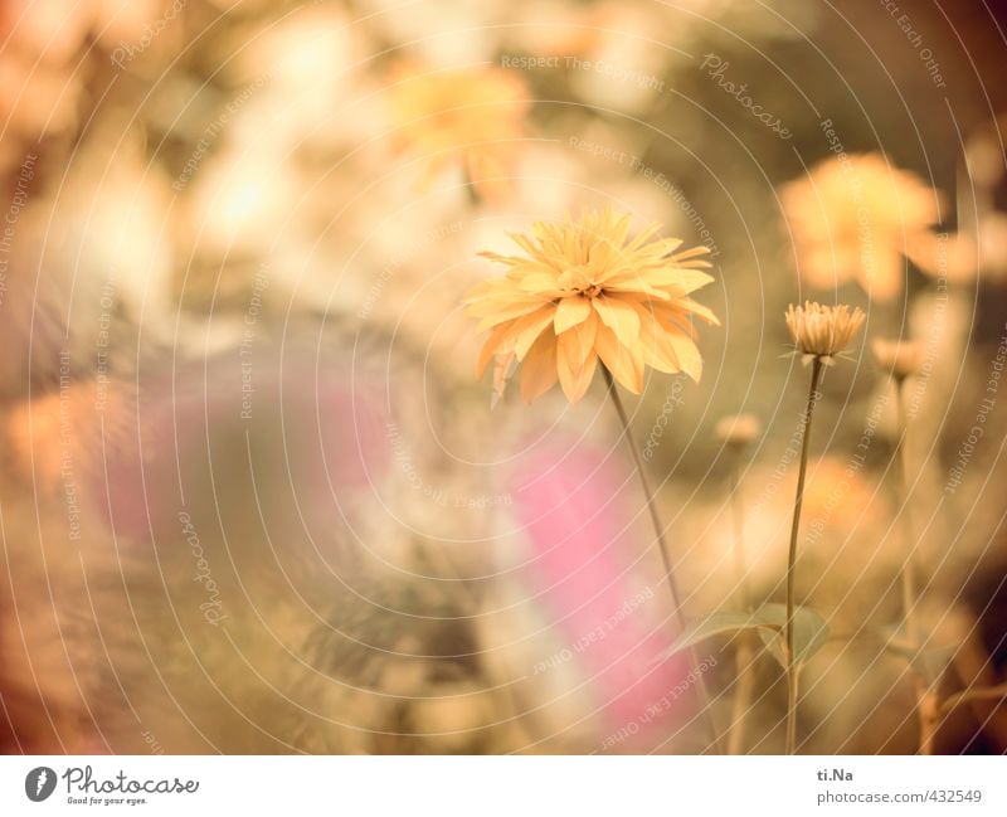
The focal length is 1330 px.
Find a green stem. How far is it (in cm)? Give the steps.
Location: (792, 567)
Edge pixels: (788, 752), (815, 359)
Size in the image = sqrt((815 - 788)^2 + (752 - 359)^2) = 394 px
Actual size: about 12.6 cm
Depth = focal length * actual size / size in the image = 1330 * 12.6 / 394 = 42.5 cm
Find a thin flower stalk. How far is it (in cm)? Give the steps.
Location: (666, 559)
Edge pixels: (606, 370), (719, 752)
Size in the image = sqrt((719 - 606)^2 + (752 - 370)^2) = 398 px
Actual size: about 12.7 cm
Depth = focal length * actual size / size in the image = 1330 * 12.7 / 398 = 42.4 cm
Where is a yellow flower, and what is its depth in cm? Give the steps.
Location: (592, 306)
Edge pixels: (468, 314), (710, 281)
Size in the image = sqrt((710 - 468)^2 + (314 - 281)^2) = 244 px
Actual size: about 7.5 cm
Depth = focal length * actual size / size in the image = 1330 * 7.5 / 244 = 40.9 cm
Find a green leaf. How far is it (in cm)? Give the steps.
Location: (765, 627)
Edge pixels: (681, 632), (827, 628)
Size in the image = sqrt((827 - 681)^2 + (632 - 628)^2) = 146 px
Actual size: about 4.7 cm
Depth = focal length * actual size / size in the image = 1330 * 4.7 / 146 = 42.8 cm
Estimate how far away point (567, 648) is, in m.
0.426
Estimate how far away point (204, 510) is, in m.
0.426
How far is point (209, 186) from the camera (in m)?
0.429
